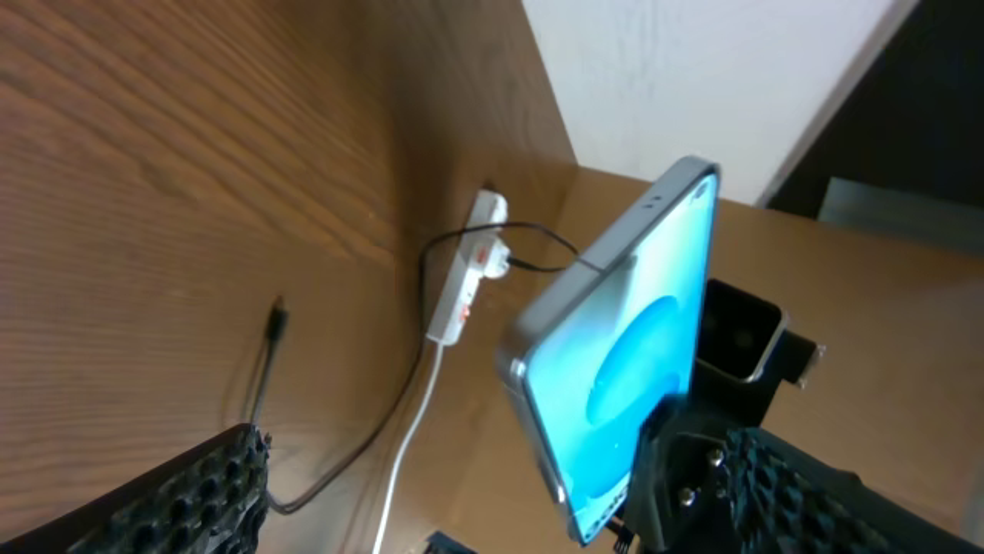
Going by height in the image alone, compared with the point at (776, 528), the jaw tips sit higher.
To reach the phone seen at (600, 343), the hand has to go right.
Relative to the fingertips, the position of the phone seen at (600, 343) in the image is higher.
